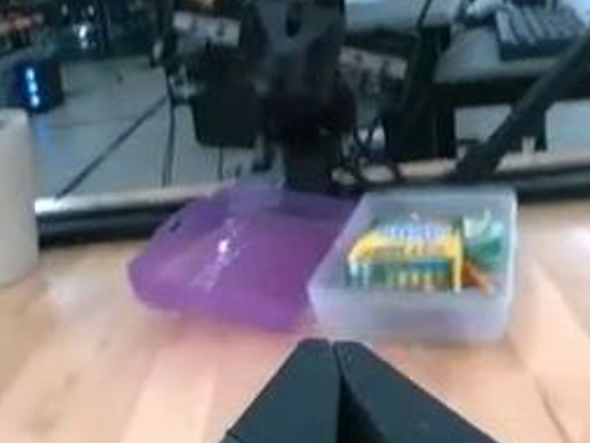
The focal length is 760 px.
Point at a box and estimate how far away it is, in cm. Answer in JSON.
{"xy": [361, 312], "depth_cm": 49.8}
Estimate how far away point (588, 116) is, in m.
1.040
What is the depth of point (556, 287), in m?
0.551
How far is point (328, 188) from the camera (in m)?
0.715
